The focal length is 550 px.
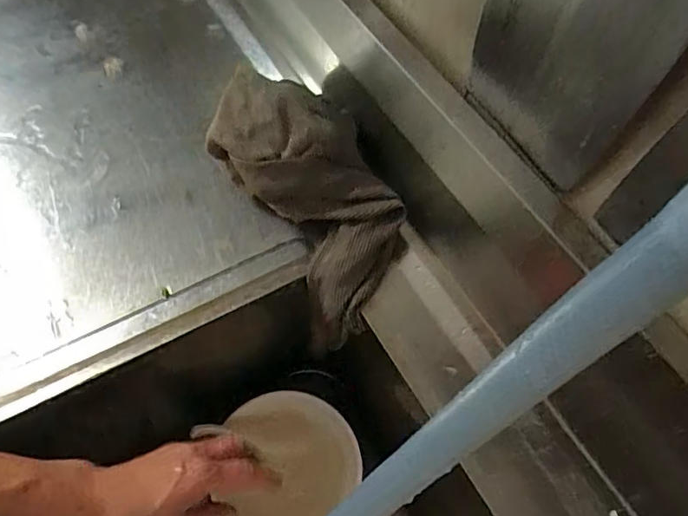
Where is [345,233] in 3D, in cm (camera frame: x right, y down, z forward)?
(0.1, -2.0, 45.0)

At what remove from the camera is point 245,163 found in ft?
1.477

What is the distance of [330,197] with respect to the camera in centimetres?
46.4

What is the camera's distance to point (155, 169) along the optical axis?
1.673 ft

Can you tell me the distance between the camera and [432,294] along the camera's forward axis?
46.3cm

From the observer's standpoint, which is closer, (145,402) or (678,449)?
(678,449)

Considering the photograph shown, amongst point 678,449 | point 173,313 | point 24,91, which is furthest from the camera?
point 24,91

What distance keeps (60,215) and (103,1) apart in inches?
11.06

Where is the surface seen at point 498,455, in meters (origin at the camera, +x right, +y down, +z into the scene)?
(0.108, 0.140, 0.398)

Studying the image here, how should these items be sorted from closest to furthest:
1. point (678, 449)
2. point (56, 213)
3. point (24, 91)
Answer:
point (678, 449), point (56, 213), point (24, 91)

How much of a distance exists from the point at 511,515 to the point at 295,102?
0.346 metres

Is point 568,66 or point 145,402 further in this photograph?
point 145,402

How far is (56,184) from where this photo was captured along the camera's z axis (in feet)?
1.645

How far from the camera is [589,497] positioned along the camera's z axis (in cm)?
39.0

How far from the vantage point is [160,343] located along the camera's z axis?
428mm

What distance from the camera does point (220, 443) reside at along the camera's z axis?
0.445 metres

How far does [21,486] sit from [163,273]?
0.618 ft

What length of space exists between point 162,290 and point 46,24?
0.362 metres

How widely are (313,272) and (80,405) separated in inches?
10.11

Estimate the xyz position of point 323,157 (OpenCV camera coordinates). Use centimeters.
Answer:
(-1.7, -8.0, 44.2)

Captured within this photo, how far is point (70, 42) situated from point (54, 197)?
20.8 centimetres

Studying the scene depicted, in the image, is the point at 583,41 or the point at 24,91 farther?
the point at 24,91

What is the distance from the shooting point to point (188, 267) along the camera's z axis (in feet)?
1.541
